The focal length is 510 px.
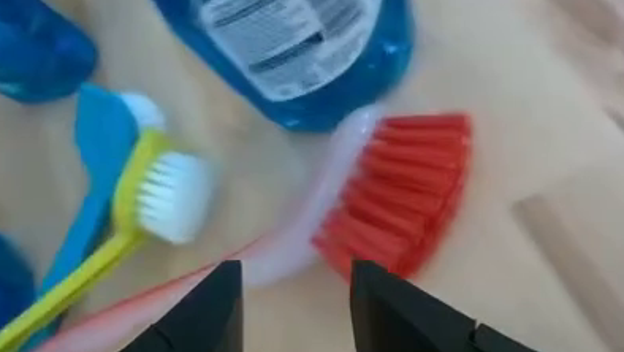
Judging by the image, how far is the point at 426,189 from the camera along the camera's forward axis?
0.569 ft

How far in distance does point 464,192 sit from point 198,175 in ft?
0.333

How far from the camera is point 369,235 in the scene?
17.3cm

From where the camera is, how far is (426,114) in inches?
7.97

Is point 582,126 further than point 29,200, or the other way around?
point 29,200

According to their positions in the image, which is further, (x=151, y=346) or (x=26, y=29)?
(x=26, y=29)

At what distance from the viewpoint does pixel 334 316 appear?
0.616 ft

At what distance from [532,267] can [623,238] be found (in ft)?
0.087

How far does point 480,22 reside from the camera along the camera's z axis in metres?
0.208

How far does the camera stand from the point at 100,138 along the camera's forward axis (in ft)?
0.739

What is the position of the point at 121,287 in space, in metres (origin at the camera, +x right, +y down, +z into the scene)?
(-0.087, 0.051, 0.225)

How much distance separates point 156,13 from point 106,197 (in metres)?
0.112

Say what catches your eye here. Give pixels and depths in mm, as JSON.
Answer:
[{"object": "yellow-green brush", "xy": [168, 191], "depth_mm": 196}, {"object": "pink brush", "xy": [395, 203], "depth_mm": 176}]

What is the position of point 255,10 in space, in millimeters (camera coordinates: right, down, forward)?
(-16, -47, 149)

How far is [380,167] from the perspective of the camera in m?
0.183

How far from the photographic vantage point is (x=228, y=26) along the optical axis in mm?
153

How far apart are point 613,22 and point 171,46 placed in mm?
194

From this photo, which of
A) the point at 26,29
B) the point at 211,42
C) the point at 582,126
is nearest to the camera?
the point at 211,42
